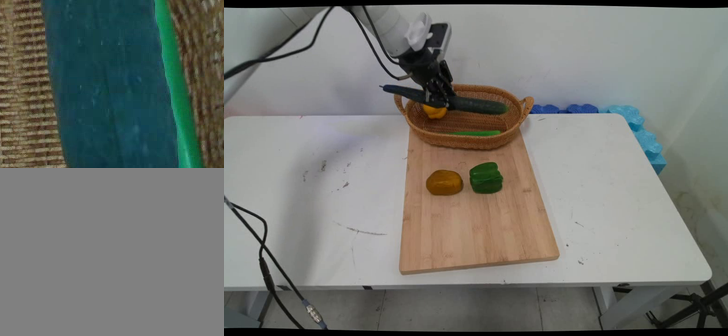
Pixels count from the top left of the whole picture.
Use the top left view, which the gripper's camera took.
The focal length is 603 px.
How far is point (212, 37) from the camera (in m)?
0.295
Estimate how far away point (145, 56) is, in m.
0.179
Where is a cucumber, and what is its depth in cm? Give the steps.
Position in the image: (108, 81)
Opposite edges: (55, 107), (168, 89)
Span in the image = sqrt((168 - 55)^2 + (107 - 89)^2) = 114 px
Physical span ≈ 3.5 cm
Distance from the camera = focal length * physical span / span in the image = 603 * 3.5 / 114 = 18.5 cm
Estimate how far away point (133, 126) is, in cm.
17.5
